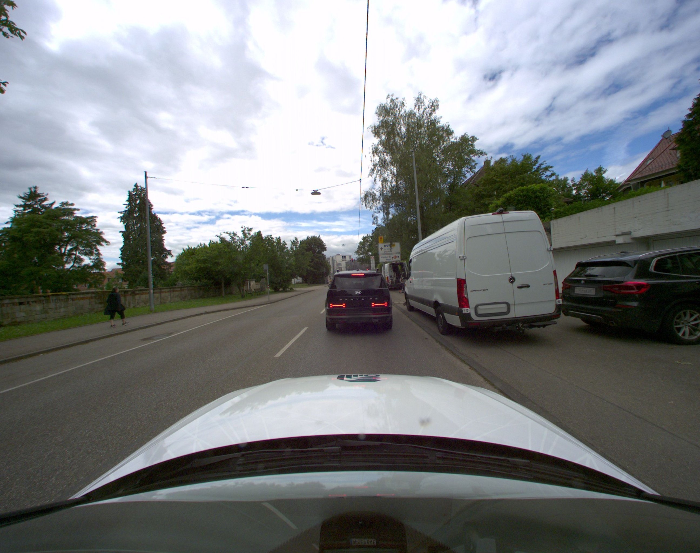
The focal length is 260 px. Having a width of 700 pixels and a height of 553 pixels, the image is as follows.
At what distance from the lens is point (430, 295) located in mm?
7201

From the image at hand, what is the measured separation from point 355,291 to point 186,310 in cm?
1368

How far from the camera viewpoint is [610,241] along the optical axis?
399 inches

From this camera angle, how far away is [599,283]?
199 inches

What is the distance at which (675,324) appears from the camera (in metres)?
4.52

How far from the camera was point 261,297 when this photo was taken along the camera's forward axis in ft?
85.3

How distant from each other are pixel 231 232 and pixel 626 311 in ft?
79.0

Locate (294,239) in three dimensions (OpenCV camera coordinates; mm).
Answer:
(-8304, -4891, 36192)

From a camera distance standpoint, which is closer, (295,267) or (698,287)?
(698,287)

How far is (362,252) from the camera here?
64942mm

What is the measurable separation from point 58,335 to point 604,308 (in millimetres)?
15830

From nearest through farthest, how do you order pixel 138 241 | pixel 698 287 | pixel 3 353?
pixel 698 287
pixel 3 353
pixel 138 241

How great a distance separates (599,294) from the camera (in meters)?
5.03

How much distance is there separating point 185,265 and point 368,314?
29.8 metres

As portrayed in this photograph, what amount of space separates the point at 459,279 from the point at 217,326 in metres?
8.81

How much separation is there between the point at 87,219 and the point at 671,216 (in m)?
60.3

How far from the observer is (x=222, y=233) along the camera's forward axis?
21.9 meters

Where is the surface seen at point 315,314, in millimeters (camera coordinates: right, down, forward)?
(-1628, 1606, 10903)

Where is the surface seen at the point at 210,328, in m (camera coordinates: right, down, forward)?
(-5.21, 1.91, 9.44)

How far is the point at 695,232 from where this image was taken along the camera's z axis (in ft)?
25.0

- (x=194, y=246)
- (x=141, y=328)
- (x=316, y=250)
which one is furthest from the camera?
(x=316, y=250)

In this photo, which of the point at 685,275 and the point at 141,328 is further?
the point at 141,328

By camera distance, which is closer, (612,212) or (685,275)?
(685,275)
